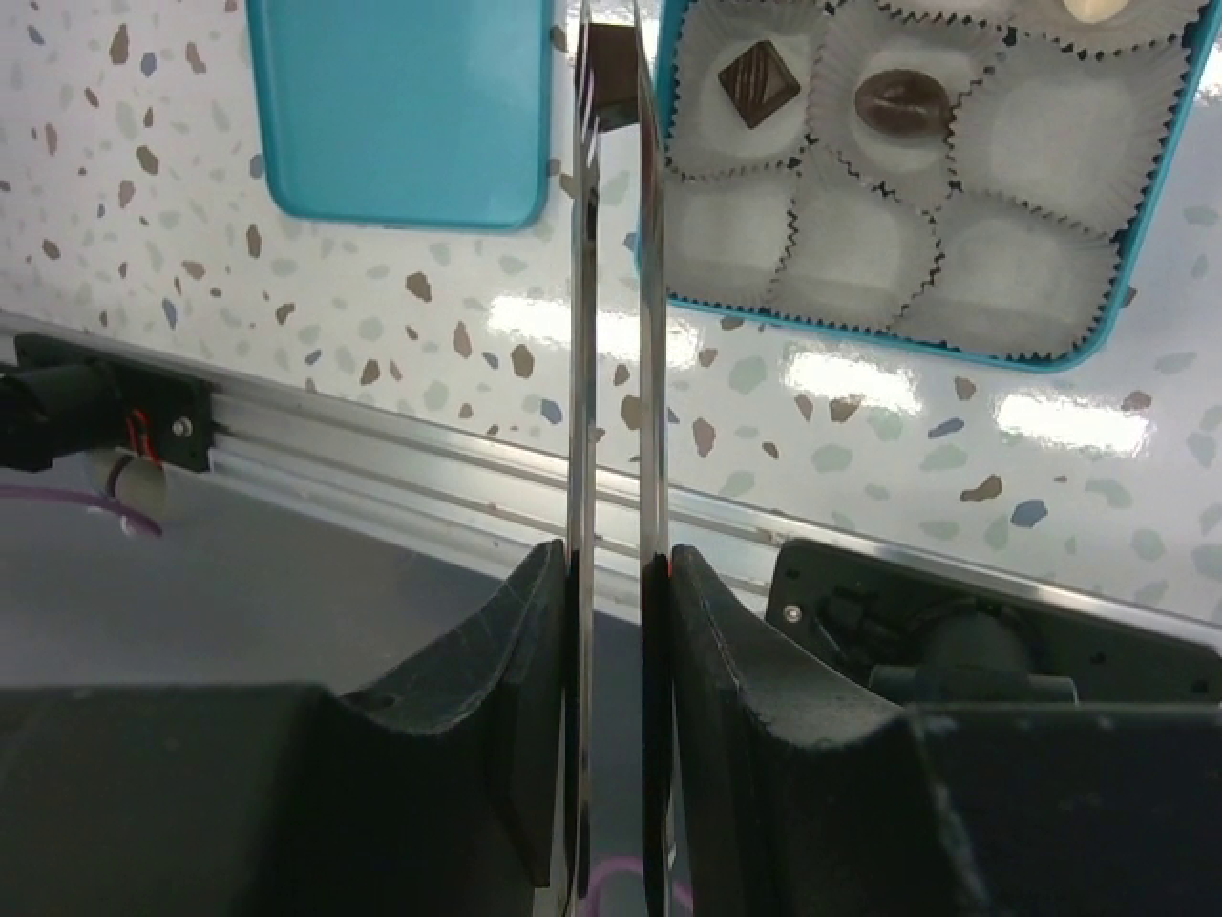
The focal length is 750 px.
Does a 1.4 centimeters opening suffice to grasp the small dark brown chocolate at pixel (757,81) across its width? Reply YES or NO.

NO

